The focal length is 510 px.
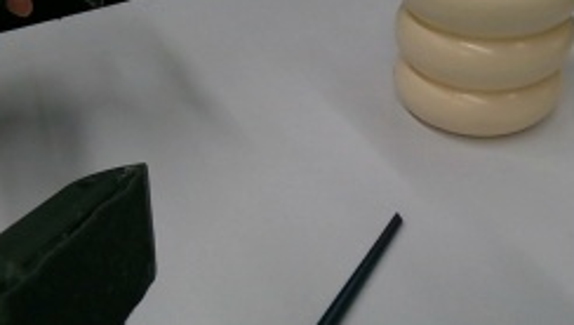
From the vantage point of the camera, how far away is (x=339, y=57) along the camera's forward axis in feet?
1.230

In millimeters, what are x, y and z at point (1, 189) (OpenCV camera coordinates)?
(-165, 15, 318)

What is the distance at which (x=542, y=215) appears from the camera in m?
0.242

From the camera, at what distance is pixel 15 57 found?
440mm

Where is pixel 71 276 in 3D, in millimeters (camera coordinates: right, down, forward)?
(-24, 13, 62)

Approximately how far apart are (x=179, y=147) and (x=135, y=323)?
119 mm

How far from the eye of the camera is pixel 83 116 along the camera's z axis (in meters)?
0.362

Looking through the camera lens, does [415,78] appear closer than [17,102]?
Yes

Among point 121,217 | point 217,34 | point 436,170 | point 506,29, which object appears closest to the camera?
point 121,217

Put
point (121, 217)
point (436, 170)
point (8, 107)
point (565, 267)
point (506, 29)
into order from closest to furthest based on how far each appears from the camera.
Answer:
point (121, 217), point (565, 267), point (506, 29), point (436, 170), point (8, 107)

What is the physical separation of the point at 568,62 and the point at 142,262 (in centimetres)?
34.4

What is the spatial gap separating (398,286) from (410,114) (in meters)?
0.126

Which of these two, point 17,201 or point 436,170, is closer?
point 436,170

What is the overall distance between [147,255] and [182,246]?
190 millimetres

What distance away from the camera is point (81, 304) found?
0.064 meters

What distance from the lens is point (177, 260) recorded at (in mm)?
258

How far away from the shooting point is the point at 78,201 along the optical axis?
0.070 meters

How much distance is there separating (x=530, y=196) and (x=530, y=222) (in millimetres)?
18

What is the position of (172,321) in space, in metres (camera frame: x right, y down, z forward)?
(-0.049, 0.069, 0.234)

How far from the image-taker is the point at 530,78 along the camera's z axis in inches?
10.37

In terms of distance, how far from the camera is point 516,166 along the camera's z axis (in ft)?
0.884

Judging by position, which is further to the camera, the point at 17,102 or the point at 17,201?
the point at 17,102

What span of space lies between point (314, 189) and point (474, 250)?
0.090m
